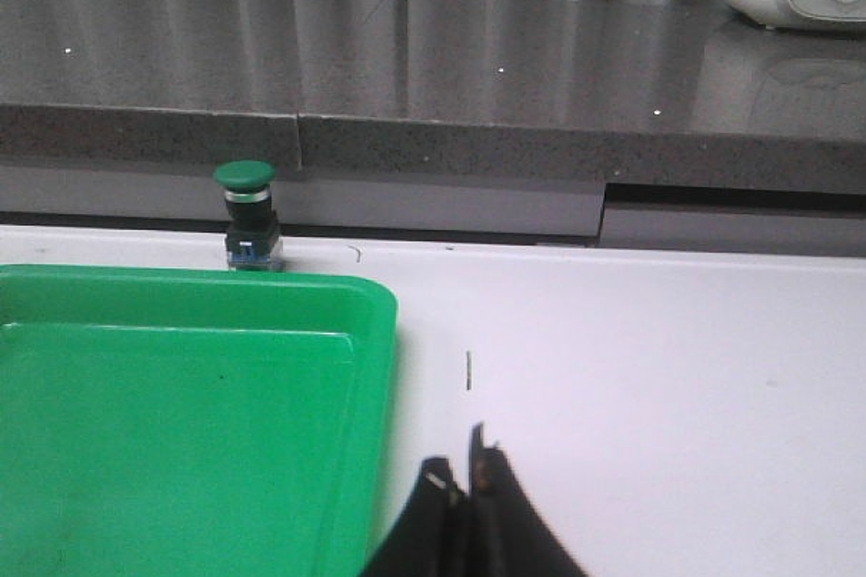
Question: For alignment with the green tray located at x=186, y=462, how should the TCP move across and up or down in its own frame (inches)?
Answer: Move the gripper 5.1 in to the left and 4.3 in down.

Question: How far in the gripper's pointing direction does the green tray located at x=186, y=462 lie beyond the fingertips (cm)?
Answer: Around 18.7 cm to go.

